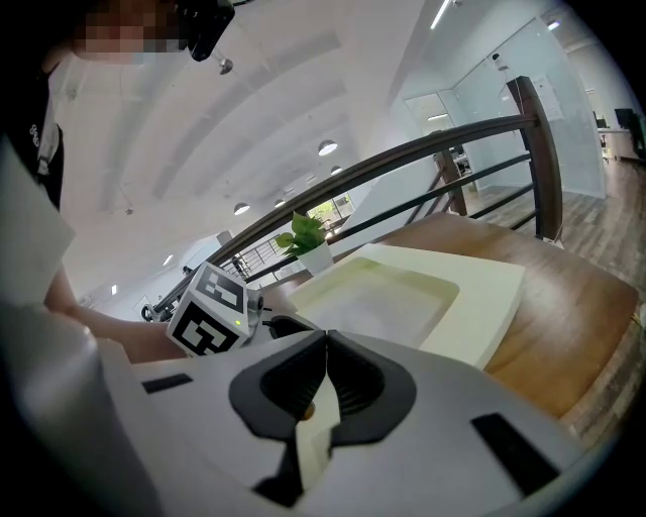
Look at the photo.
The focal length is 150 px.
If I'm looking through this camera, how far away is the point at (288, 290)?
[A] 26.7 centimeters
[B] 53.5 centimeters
[B]
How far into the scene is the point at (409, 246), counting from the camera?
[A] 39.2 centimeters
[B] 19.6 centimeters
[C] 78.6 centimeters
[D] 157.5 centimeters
[A]
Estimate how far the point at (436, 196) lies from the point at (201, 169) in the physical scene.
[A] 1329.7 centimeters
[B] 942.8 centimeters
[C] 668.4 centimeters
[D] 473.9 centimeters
[D]
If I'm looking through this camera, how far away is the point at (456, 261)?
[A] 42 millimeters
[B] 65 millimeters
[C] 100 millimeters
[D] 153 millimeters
[D]
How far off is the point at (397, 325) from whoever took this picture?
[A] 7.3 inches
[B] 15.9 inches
[A]
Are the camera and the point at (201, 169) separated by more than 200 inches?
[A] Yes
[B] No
[B]
